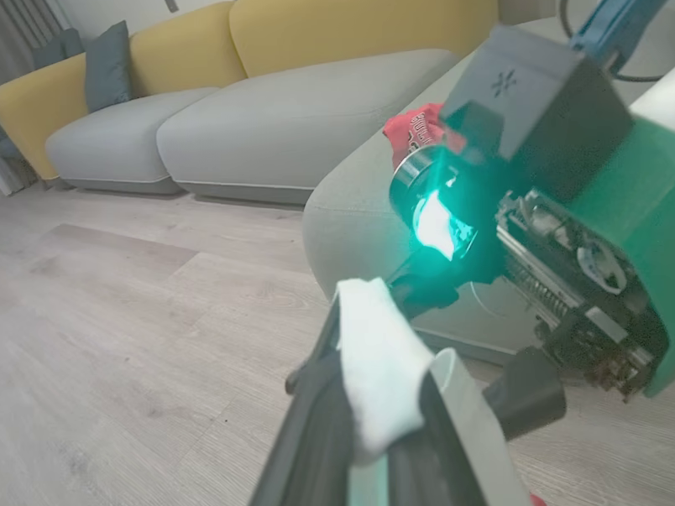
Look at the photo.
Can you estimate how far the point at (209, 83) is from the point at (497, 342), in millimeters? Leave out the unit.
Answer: 2165
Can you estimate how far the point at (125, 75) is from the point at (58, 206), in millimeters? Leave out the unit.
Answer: 887
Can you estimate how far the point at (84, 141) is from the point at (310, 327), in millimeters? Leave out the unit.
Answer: 1890
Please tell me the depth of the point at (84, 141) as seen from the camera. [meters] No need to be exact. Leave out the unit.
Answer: 2.20
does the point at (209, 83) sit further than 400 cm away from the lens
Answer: no
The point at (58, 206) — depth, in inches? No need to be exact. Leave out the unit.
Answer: 102
